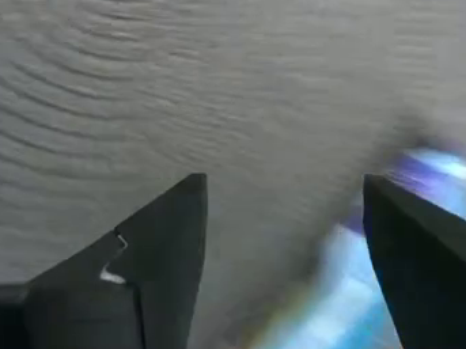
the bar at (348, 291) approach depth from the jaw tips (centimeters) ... 3
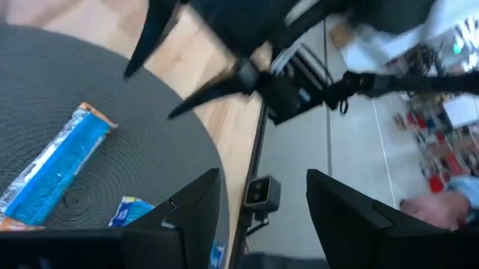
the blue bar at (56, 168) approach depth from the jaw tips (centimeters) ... 9
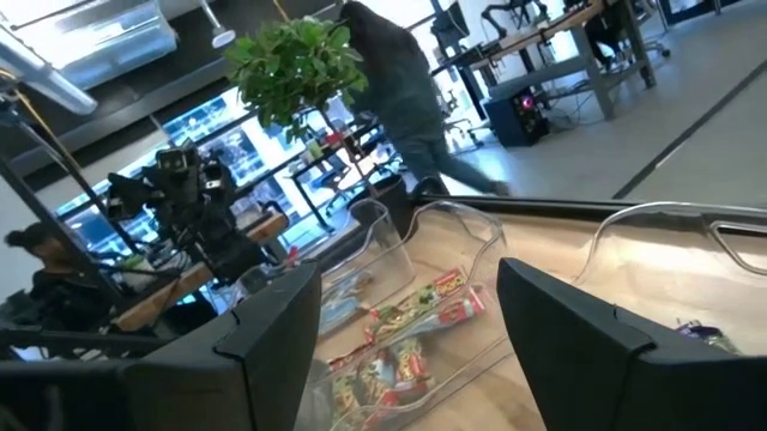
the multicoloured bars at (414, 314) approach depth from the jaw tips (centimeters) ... 27
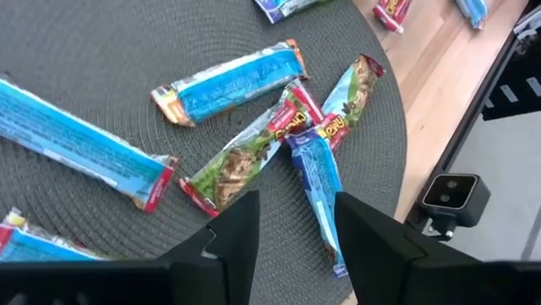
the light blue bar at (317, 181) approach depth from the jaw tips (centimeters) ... 11
